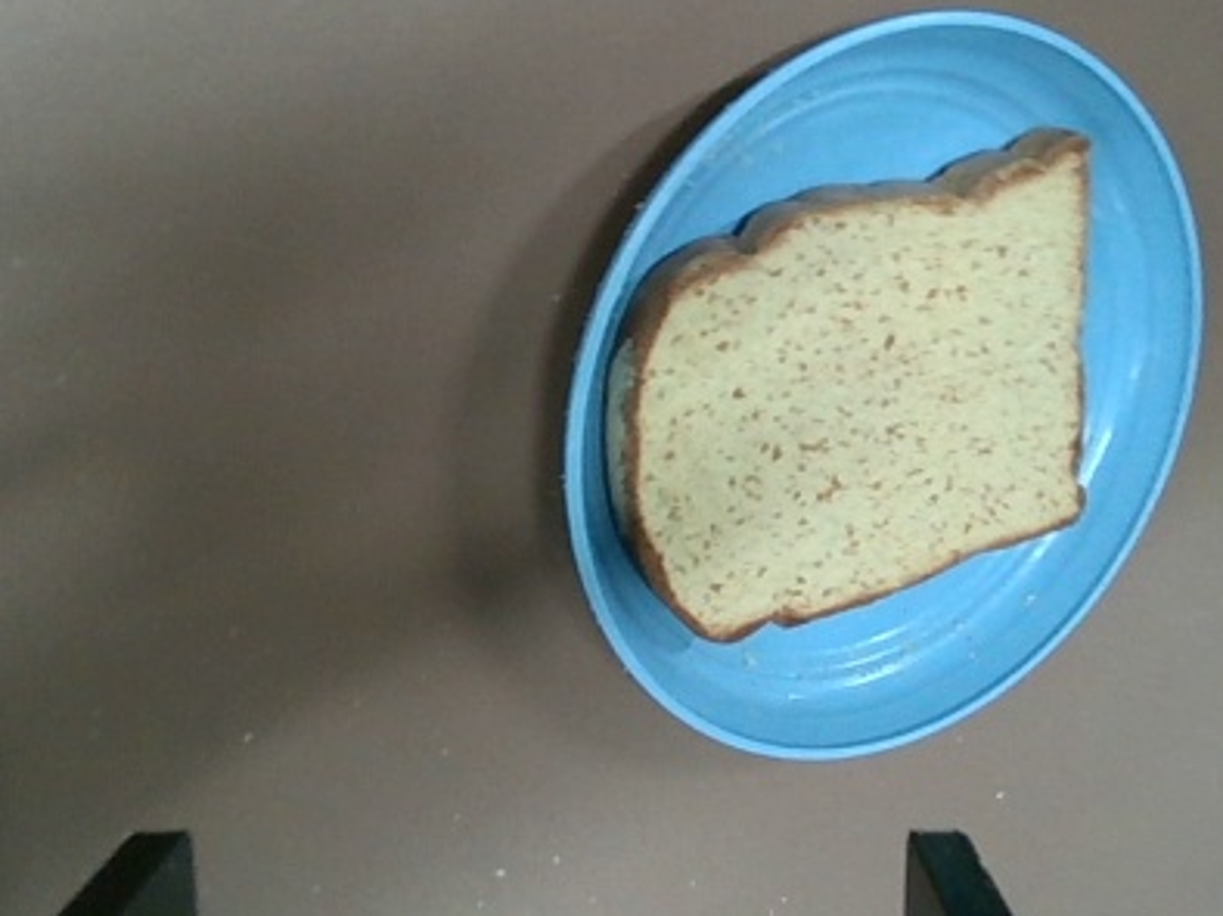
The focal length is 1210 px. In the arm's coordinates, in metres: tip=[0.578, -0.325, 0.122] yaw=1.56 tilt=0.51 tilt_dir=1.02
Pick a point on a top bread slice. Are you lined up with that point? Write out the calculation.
Top bread slice: pixel (845, 380)
Where the gripper would land: (340, 510)
Offset right in the image ≈ 0.122 m
Offset up in the image ≈ 0.019 m
Image right, in the arm's axes = (cos(yaw), sin(yaw)) = (cos(1.56), sin(1.56)) = (0.011, 1.000)
Image up, in the arm's axes = (-sin(yaw), cos(yaw)) = (-1.000, 0.011)
Move = offset right × image right + offset up × image up = 0.122 × (0.011, 1.000) + 0.019 × (-1.000, 0.011) = (-0.018, 0.122) m
New position = tip + move = (0.578, -0.325) + (-0.018, 0.122) = (0.560, -0.203) m
Distance to move = √((-0.018)² + 0.122²) = 0.123 m
Lined up (within 0.02 m)? 0.123 ≥ 0.02, so no
